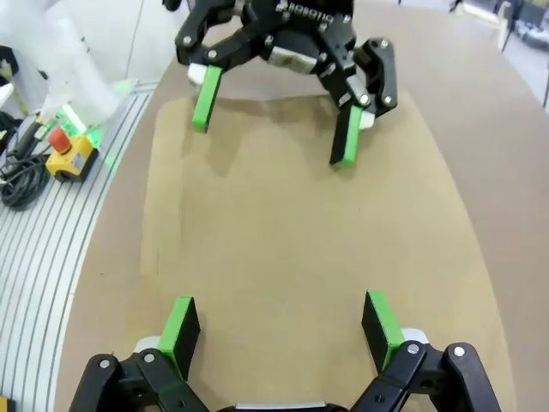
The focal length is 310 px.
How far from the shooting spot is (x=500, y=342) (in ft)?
0.409

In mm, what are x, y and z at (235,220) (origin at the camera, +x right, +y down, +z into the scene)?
(-24, 5, 188)

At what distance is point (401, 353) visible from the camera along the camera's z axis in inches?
3.88

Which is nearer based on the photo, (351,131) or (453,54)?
(351,131)

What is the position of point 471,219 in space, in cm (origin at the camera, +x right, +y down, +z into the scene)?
(18.4, 0.7, 25.4)

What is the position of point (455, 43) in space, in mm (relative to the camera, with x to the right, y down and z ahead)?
(320, -300, 431)

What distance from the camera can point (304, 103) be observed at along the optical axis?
0.236 metres

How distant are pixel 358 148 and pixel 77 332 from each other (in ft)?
0.930

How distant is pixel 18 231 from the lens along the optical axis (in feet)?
1.542

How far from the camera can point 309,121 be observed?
0.744 feet

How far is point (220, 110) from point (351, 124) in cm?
10.4

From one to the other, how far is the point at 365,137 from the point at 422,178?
0.051 meters

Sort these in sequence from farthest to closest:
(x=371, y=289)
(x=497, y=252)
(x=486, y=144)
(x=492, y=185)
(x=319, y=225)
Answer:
1. (x=486, y=144)
2. (x=492, y=185)
3. (x=497, y=252)
4. (x=319, y=225)
5. (x=371, y=289)

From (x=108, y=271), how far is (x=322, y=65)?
9.98 inches

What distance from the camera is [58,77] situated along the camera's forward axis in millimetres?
458

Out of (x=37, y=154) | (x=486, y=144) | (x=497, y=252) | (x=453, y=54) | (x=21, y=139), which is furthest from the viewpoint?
(x=21, y=139)

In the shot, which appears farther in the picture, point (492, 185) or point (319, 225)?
point (492, 185)

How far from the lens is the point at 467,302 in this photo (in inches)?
5.53

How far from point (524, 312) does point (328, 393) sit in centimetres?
20.5

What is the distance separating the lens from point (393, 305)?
148 millimetres

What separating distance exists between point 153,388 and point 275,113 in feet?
0.661

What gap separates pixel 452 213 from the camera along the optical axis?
0.171 m
